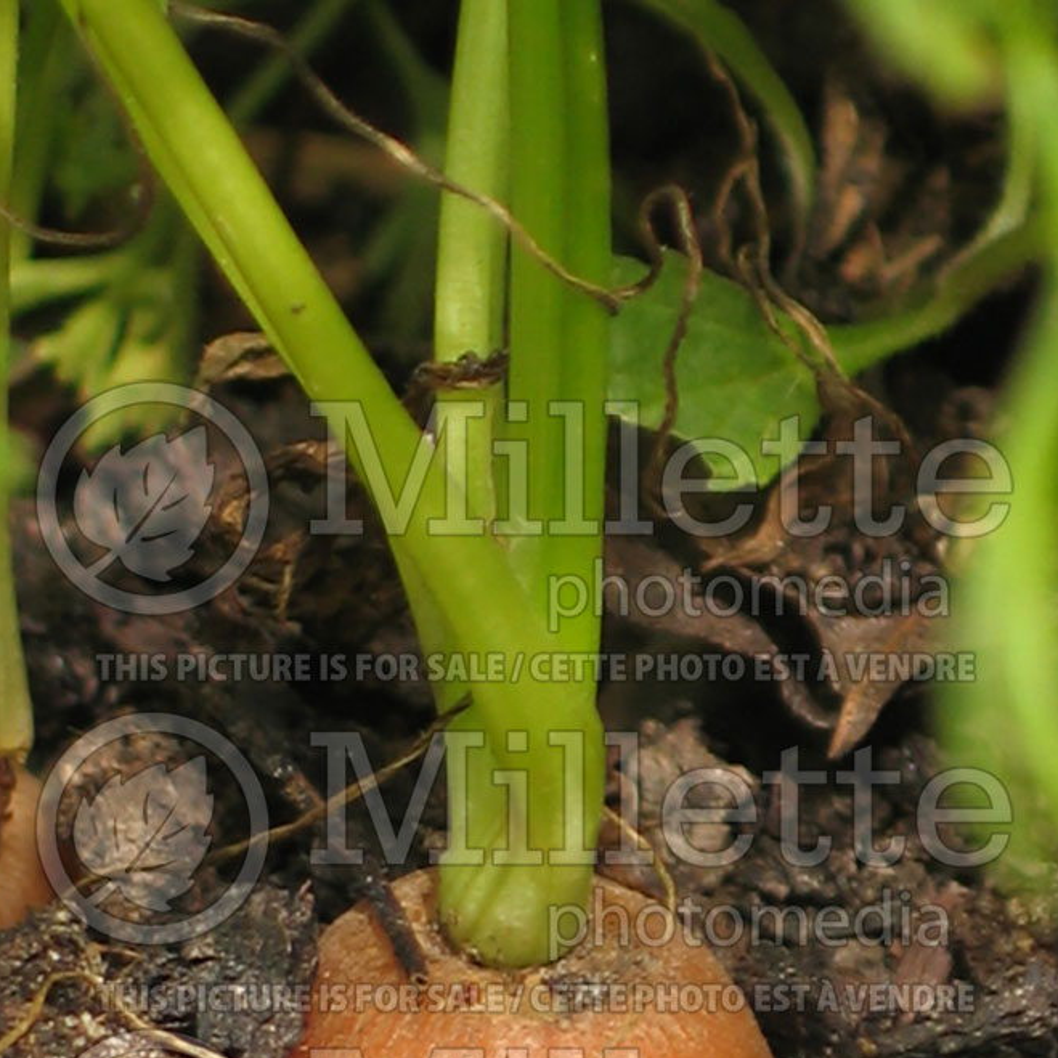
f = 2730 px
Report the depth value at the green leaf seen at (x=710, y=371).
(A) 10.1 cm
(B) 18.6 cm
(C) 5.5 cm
B
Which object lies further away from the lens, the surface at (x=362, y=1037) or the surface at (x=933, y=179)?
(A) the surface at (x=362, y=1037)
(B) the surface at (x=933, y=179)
B
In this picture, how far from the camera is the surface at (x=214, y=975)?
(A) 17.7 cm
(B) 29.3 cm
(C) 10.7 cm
A
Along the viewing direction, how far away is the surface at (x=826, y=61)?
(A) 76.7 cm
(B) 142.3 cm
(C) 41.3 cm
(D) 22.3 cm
D
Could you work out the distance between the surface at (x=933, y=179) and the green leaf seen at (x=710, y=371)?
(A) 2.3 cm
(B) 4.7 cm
B
